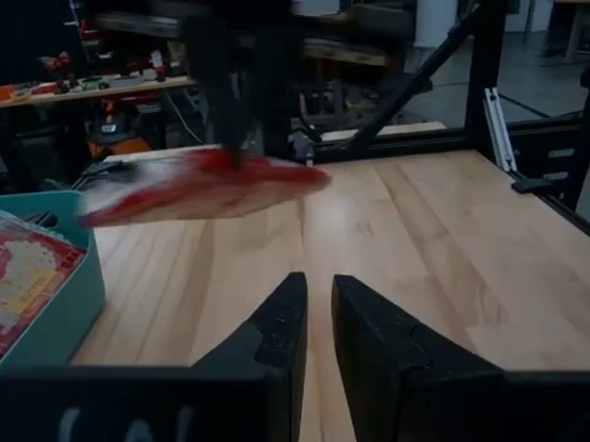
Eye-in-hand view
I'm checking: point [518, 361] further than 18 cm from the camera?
yes
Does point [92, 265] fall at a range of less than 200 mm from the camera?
no
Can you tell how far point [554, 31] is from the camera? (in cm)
Approximately 500.8 cm.
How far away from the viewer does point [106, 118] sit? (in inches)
Estimated at 118.8 in.
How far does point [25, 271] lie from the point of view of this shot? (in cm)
34.5 cm, roughly.
